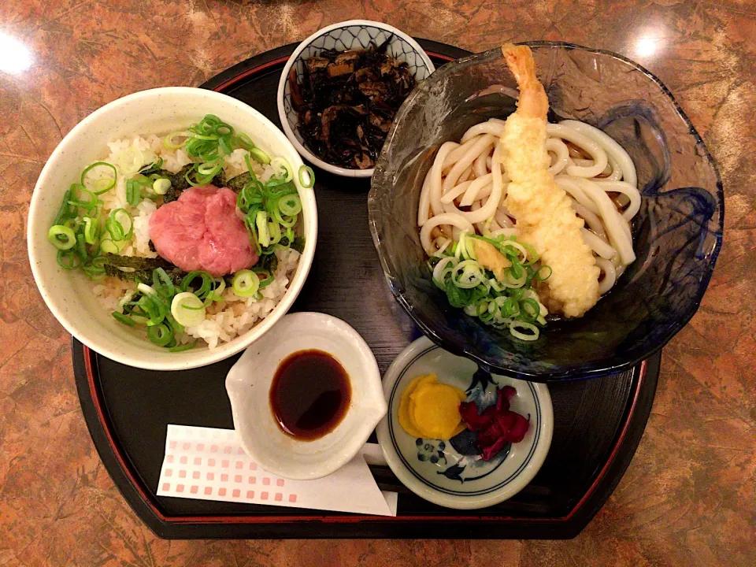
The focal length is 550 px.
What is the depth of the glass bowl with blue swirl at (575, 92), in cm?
29.6
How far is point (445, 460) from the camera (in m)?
0.329
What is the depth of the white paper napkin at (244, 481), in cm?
32.5
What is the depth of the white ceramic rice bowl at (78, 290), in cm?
29.5
